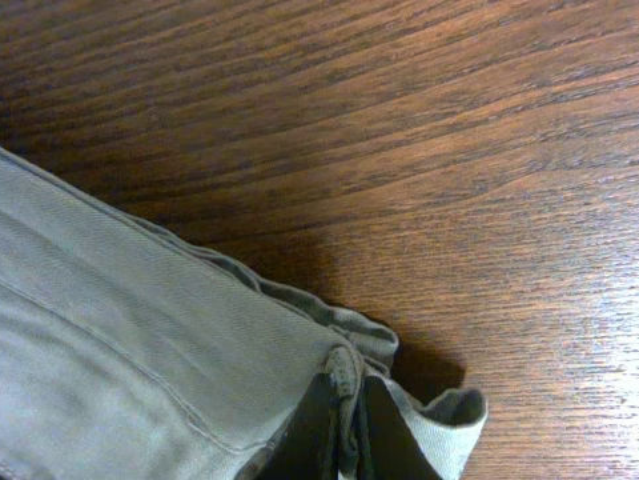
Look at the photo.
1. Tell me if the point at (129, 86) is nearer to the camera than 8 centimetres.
No
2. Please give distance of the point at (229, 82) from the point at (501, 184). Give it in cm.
6.6 centimetres
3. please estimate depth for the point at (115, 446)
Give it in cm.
14.6 centimetres
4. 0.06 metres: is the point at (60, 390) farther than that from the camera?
Yes
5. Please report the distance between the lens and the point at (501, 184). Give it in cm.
9.2 centimetres
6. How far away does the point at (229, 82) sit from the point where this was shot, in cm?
10.2 centimetres
